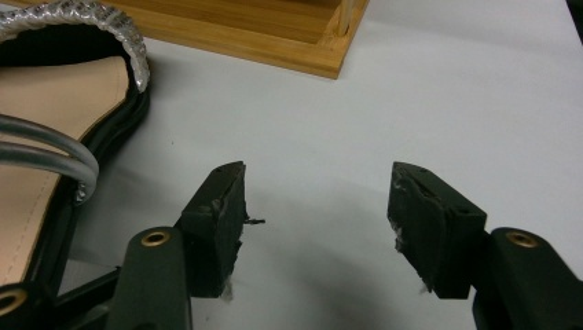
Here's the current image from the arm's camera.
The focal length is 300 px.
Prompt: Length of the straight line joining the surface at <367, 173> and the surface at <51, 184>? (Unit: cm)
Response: 13.2cm.

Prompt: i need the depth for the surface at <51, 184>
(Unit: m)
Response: 0.099m.

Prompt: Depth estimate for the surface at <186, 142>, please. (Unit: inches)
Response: 6.5in.

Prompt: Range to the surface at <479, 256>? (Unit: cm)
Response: 6.9cm.

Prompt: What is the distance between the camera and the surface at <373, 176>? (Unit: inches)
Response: 6.0in.

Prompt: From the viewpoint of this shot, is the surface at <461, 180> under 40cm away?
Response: Yes.

